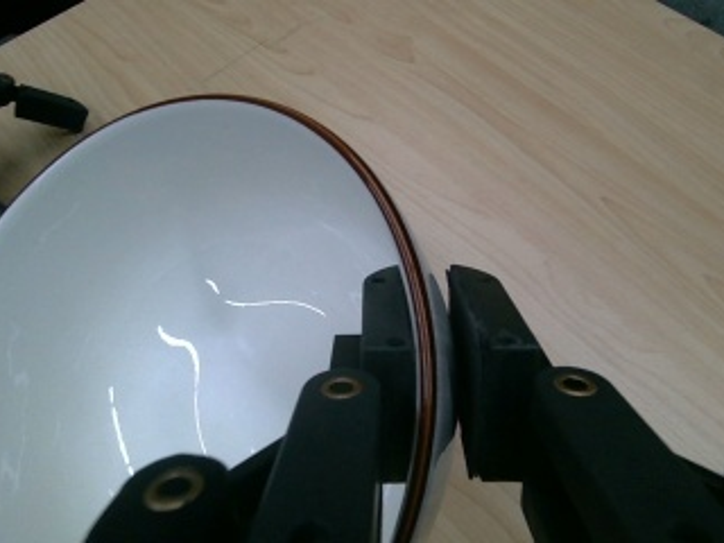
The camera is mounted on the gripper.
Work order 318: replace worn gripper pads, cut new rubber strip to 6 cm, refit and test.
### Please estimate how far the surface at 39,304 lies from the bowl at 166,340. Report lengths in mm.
40 millimeters.

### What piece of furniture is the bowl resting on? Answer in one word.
Table

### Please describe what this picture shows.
A black two-fingered gripper straddles the brown rim of a shiny white bowl on a light wood-grain table, with part of another black object at the left edge.

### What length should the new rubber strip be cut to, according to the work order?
6 cm

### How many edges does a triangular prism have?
Nine edges

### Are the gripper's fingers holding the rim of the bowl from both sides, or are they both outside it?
The fingers are on both sides of the rim.

